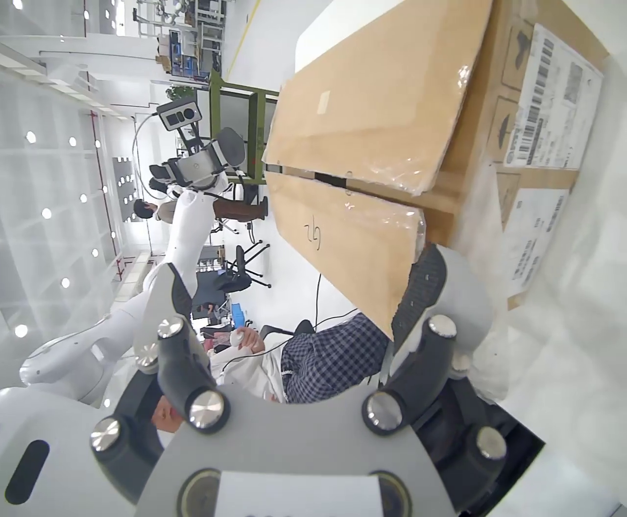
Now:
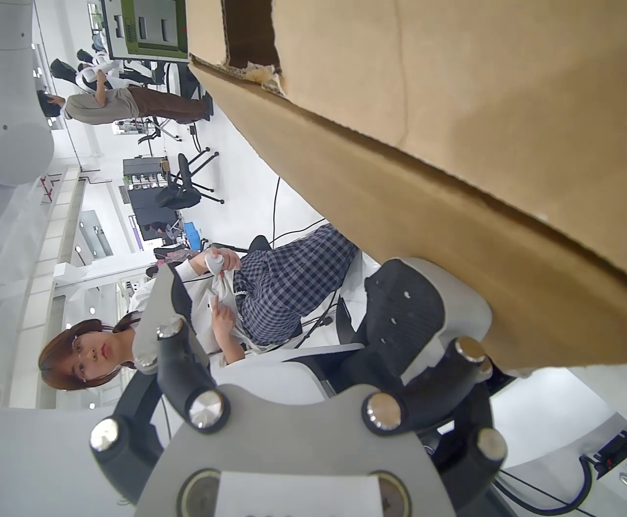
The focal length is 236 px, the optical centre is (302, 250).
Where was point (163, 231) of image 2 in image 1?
[211, 311]
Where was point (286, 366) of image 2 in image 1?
hidden
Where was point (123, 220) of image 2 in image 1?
hidden
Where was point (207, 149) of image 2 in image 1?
[260, 241]
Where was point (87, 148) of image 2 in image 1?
[159, 237]
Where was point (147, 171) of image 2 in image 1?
[206, 257]
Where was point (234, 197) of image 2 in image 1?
[280, 282]
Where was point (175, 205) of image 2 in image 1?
[228, 289]
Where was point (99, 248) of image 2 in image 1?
hidden
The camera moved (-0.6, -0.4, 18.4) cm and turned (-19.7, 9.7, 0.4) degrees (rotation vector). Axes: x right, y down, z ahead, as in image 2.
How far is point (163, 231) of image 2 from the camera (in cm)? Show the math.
Same point in image 1: (211, 311)
Lens distortion: small
With the camera's turn undone = (211, 311) rotated by (19.7, -9.7, -0.4) degrees = (165, 231)
Disparity in x = 165 - 163 = 2 px, too small to triangulate
Estimated depth ≈ 427.5 cm
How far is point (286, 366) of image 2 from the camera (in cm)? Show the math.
Same point in image 1: hidden, so can't triangulate
Estimated depth ≈ 34.0 cm
